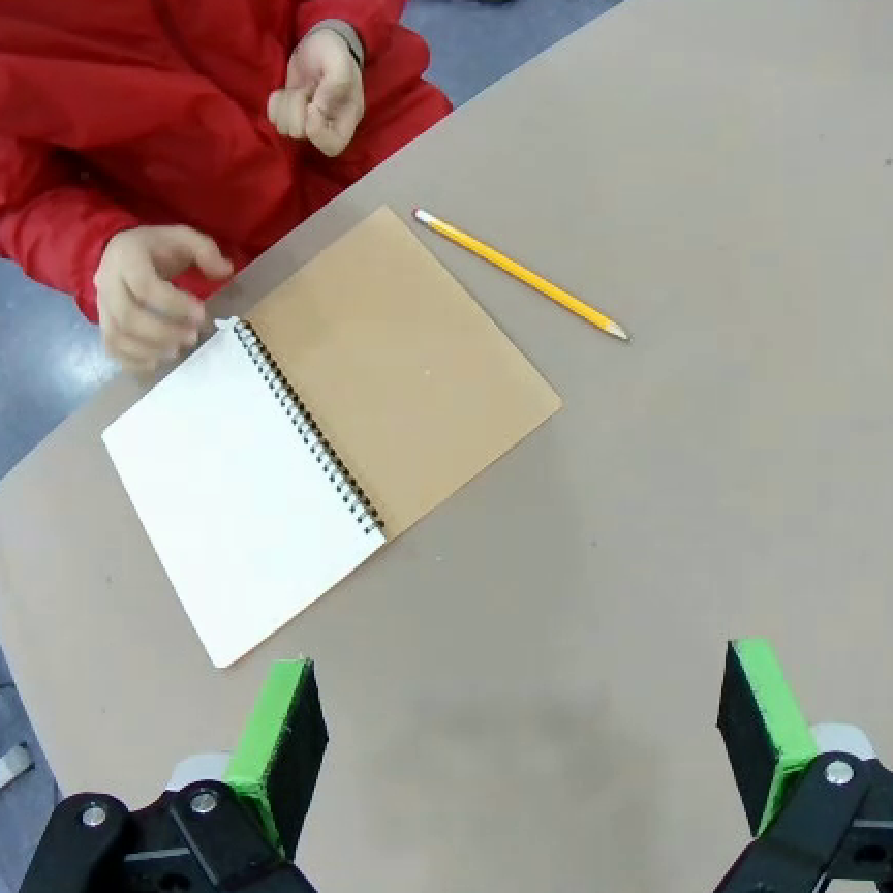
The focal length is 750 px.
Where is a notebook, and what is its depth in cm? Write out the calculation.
Position in the image: (340, 406)
Opposite edges: (155, 551), (472, 302)
Span in the image = sqrt((472 - 155)**2 + (551 - 302)**2) = 403 px
Actual span ~ 28.1 cm
Distance = focal length * actual span / span in the image = 750 * 28.1 / 403 = 52.3 cm
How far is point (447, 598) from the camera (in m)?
0.44
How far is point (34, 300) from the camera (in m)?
1.90
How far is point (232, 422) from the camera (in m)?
0.51
